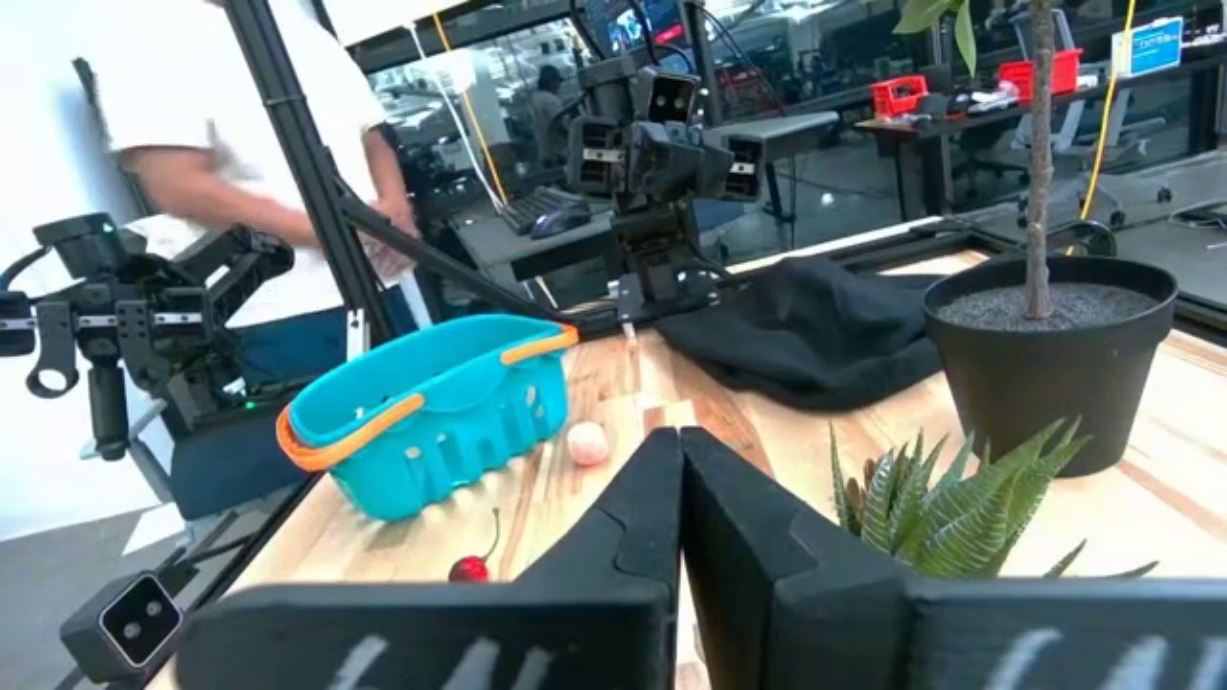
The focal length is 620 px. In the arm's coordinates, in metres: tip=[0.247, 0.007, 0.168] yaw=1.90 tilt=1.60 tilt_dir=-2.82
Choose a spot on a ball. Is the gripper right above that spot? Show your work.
Ball: pixel (585, 437)
Going straight down, the gripper lands: below the picture
Gap right in the picture: about -0.080 m
Gap up in the picture: about 0.337 m
Picture right, in the arm's axes = (cos(yaw), sin(yaw)) = (cos(1.90), sin(1.90)) = (-0.323, 0.946)
Picture up, in the arm's axes = (-sin(yaw), cos(yaw)) = (-0.946, -0.323)
Move = gap right * picture right + gap up * picture up = -0.080 * (-0.323, 0.946) + 0.337 * (-0.946, -0.323) = (-0.293, -0.185) m
Goal = tip + move = (0.247, 0.007) + (-0.293, -0.185) = (-0.046, -0.178) m
Distance to move = sqrt((-0.293)^2 + (-0.185)^2) = 0.347 m
Lined up (within 0.02 m)? 0.347 >= 0.02, so no
